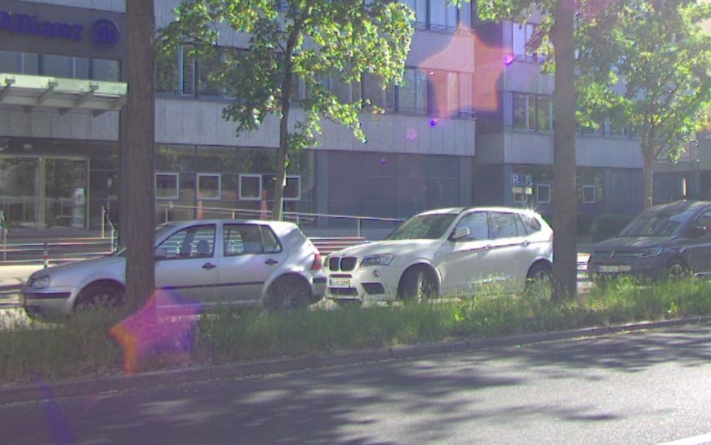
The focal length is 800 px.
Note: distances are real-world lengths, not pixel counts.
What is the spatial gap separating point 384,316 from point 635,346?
9.29ft

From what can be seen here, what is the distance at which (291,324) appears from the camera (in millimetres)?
8764

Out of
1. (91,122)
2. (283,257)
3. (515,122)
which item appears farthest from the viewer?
(515,122)

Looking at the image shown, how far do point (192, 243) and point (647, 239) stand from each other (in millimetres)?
8680

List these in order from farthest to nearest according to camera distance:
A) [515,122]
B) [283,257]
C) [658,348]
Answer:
[515,122] → [283,257] → [658,348]

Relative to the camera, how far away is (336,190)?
1349 inches

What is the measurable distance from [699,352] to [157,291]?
6421 millimetres

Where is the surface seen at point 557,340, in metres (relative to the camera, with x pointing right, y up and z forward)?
(2.36, -1.32, 9.53)

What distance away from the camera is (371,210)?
35.2 m

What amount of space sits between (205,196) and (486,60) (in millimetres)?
19067

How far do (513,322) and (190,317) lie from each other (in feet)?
13.4

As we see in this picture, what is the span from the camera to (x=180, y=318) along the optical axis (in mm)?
9174

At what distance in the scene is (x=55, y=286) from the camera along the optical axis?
973 centimetres

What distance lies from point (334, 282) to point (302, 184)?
2401cm

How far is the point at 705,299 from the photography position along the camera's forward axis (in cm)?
1207

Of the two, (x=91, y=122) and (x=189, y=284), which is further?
(x=91, y=122)

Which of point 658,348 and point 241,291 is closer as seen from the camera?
point 658,348

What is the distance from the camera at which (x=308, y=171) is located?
3399 centimetres

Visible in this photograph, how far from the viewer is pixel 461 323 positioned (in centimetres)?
992

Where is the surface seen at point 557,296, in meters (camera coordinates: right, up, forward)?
(2.78, -0.98, 11.13)

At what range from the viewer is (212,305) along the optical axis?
364 inches

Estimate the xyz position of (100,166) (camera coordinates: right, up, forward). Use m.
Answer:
(-9.51, 2.02, 29.86)

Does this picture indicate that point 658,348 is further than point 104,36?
No
